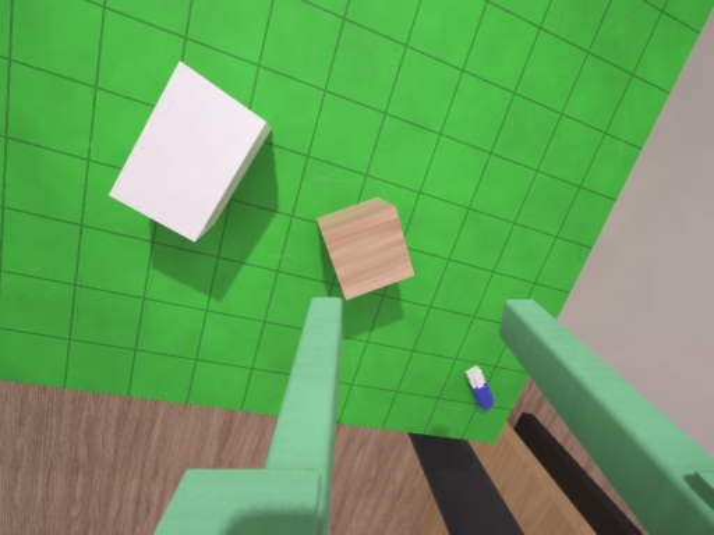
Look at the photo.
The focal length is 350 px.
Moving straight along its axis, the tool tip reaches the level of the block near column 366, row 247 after 7.6 centimeters.
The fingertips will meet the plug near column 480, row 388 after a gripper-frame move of 8.0 centimeters to the right, 13.2 centimeters down and 12.4 centimeters forward.
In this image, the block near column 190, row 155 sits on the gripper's left.
